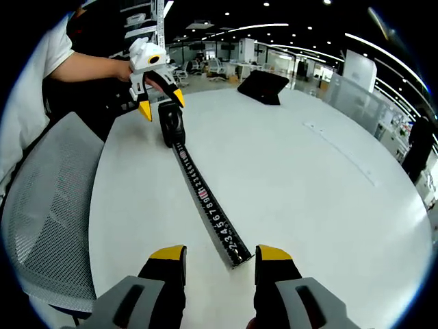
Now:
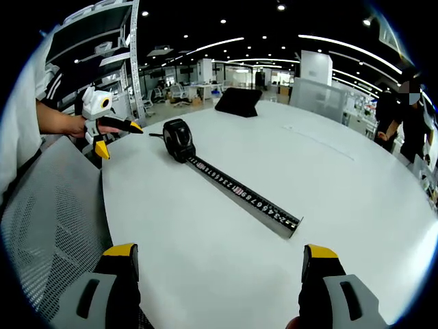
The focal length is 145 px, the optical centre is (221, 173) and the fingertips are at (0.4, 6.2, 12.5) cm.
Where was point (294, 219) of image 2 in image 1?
[245, 251]
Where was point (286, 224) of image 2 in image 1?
[233, 253]
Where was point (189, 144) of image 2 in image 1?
[178, 129]
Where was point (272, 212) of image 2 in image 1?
[225, 232]
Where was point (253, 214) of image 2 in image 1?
[207, 227]
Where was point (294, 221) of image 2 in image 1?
[245, 253]
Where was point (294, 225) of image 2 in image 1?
[242, 259]
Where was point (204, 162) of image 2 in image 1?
[186, 152]
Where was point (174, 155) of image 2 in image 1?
[164, 138]
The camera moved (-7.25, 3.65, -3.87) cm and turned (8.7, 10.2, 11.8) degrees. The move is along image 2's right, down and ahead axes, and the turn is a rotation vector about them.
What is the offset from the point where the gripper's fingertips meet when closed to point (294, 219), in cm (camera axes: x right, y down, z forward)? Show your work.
In image 1: (245, 251)
Lens distortion: large, but it mostly cancels out here
With the camera's turn undone = (245, 251) rotated by (-8.7, -10.2, -11.8) degrees = (239, 275)
Disparity in y = 275 - 219 = 56 px
Pixels from centre = 275 - 173 = 102 px
Depth = (focal length * move down - pixels from centre * move ahead) / disparity = (145 * 3.65 - 102 * (-3.87)) / 56 = (529.25 - (-394.74)) / 56 = 923.99 / 56 = 16.5 cm
Right of the camera: about 9.4 cm
Down from the camera: about 6.0 cm
From the fingertips = (right, down, depth) - fingertips = (9.4, 6.0, 16.5) - (0.4, 6.2, 12.5) = (9.0, -0.2, 4.0) cm
Between the fingers? no
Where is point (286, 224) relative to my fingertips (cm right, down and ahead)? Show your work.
In image 1: (233, 253)
Lens distortion: too large to triangulate
Estimated depth: about 15.9 cm
Right of the camera: about 8.0 cm
Down from the camera: about 6.3 cm
From the fingertips = (right, down, depth) - fingertips = (8.0, 6.3, 15.9) - (0.4, 6.2, 12.5) = (7.6, 0.1, 3.4) cm
Between the fingers? no
